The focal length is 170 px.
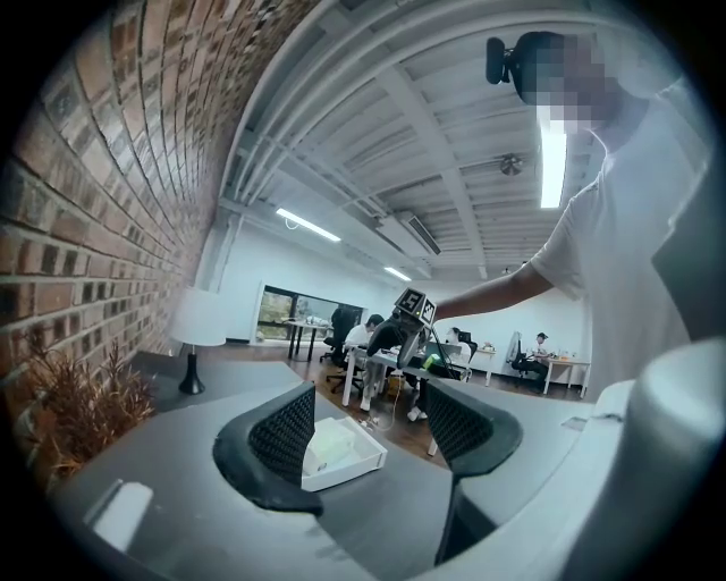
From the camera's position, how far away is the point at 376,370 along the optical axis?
201.7 centimetres

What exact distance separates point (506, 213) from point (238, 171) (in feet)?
13.204

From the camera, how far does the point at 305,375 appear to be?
7.949 ft

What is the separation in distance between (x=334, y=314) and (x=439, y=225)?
7.801ft

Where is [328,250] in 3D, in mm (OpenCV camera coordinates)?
(-866, -974, 3791)

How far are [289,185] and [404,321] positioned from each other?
288.9cm

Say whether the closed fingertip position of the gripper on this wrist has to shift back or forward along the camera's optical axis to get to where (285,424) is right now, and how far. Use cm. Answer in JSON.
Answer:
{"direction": "back", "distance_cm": 3.9}

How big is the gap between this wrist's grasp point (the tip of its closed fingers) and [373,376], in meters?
2.106

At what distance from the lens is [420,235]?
2.736 m

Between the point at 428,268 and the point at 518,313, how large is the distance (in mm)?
2581

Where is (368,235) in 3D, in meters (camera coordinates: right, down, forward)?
(0.036, -1.171, 3.384)

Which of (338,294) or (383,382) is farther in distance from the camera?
(338,294)

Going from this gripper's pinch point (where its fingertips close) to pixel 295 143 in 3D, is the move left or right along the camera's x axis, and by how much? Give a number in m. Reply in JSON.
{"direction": "left", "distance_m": 0.682}

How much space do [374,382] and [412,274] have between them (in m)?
3.650

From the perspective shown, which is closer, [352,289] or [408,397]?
[408,397]

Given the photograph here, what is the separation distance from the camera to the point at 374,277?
5.158 m

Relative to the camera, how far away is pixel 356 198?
219.0cm

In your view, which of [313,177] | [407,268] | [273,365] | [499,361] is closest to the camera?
[273,365]

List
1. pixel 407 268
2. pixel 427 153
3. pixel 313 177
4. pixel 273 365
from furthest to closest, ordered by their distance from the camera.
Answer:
pixel 407 268 → pixel 313 177 → pixel 427 153 → pixel 273 365

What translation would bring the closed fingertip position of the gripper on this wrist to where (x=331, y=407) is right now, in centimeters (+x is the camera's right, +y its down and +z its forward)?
(-14.0, 38.7, 46.5)

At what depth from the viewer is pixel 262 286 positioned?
325.9 centimetres

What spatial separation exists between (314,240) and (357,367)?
273.8 centimetres

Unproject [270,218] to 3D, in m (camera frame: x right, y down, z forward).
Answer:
(-1.819, -1.416, 2.855)

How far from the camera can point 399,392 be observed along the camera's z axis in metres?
2.372

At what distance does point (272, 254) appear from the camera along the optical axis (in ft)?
11.022

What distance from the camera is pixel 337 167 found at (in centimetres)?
192.5

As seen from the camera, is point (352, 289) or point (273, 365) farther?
point (352, 289)
